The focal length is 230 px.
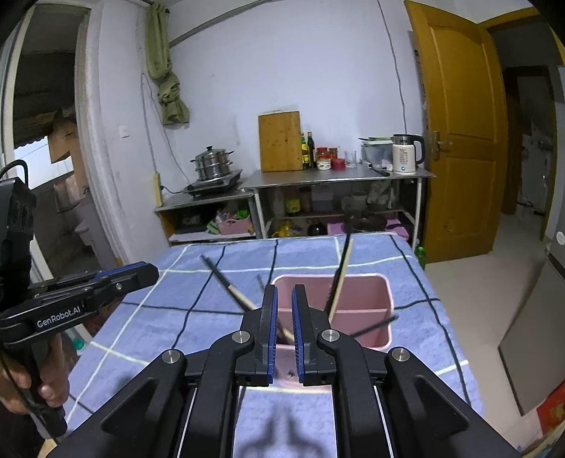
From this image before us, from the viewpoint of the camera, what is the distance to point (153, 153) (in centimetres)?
137.1

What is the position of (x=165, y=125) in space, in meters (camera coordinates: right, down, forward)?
(-0.923, -0.832, 1.499)

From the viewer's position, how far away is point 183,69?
4.565ft

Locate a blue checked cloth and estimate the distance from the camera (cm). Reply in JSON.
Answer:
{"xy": [166, 320], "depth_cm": 42.2}

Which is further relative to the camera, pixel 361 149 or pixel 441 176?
pixel 361 149

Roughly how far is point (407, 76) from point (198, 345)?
1.96m

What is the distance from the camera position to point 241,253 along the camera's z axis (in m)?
0.64

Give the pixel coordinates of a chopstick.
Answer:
[232,292]

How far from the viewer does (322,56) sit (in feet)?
4.22

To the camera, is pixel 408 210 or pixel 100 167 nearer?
pixel 100 167

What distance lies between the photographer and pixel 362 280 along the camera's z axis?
27.6 centimetres

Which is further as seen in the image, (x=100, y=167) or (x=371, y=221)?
(x=371, y=221)

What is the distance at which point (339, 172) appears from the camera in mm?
1385

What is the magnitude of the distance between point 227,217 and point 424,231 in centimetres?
136.0

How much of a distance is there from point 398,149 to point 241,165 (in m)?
1.14

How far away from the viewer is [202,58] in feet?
4.44

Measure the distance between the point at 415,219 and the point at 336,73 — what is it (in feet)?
3.80

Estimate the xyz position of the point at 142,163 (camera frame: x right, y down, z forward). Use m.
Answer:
(-0.934, -0.444, 1.265)

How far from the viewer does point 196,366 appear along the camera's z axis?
0.208 ft
